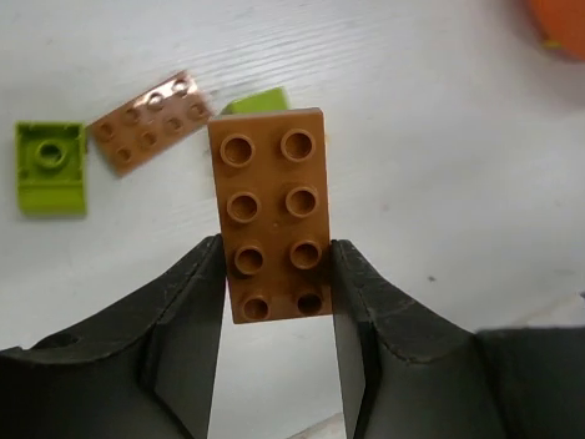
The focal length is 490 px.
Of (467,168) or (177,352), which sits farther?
(467,168)

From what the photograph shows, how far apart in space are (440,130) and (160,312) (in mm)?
291

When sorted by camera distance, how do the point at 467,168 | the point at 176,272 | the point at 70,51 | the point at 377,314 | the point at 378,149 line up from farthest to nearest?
the point at 467,168 → the point at 378,149 → the point at 70,51 → the point at 176,272 → the point at 377,314

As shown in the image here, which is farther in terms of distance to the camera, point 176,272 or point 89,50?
point 89,50

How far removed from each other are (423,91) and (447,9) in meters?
0.065

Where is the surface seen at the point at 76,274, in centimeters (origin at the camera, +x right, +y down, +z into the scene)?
(-11.7, 3.0, 26.6)

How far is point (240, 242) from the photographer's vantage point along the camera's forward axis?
0.464 ft

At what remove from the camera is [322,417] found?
311mm

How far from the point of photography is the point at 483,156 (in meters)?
0.350

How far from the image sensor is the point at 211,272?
0.125m

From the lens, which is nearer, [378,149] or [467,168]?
[378,149]

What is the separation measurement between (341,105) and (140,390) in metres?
0.268

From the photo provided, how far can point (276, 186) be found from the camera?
0.136 m

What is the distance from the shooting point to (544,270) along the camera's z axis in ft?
1.206

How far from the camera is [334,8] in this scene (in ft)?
1.027

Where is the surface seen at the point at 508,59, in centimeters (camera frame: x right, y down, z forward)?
(16.2, -12.0, 35.7)

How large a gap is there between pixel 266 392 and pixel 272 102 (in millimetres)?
172

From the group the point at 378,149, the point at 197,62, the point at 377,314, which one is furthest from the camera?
the point at 378,149

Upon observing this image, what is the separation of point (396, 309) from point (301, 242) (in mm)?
54

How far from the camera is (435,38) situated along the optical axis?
33.8cm

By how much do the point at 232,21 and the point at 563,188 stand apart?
10.91 inches

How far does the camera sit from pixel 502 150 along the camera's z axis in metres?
0.355

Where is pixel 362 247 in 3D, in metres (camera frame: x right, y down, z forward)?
(0.046, 0.018, 0.320)
